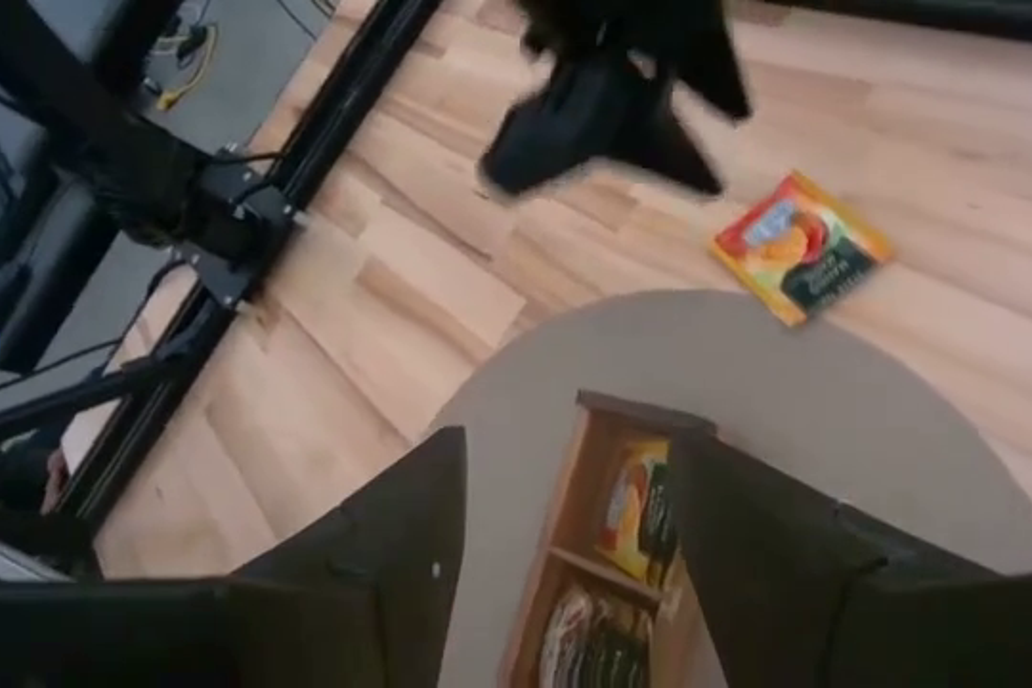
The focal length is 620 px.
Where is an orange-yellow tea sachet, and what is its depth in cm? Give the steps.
Location: (797, 249)
Endpoints: (751, 290), (848, 209)
Size in the image = √((848 - 751)² + (290 - 209)²) = 126 px
True size ≈ 6.6 cm
Distance from the camera = focal length · true size / size in the image = 620 · 6.6 / 126 = 32.5 cm
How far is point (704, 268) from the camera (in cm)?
37.2
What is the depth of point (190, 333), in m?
0.625
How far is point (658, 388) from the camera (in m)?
0.363
